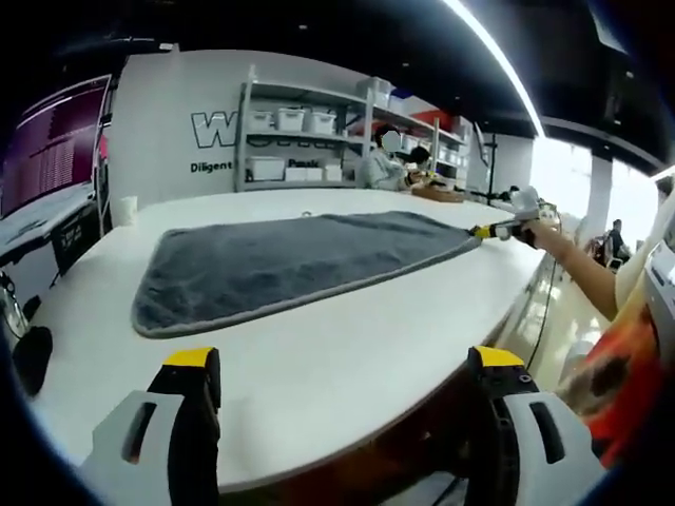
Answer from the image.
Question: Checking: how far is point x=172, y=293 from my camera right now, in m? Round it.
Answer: 0.20 m.

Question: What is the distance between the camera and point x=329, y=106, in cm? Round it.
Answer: 272 cm.

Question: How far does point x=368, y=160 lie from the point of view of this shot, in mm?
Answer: 1819 mm.

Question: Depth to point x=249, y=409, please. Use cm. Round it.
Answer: 11 cm.

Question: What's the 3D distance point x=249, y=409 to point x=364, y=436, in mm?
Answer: 74 mm.

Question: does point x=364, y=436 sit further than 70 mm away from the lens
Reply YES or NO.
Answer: YES.

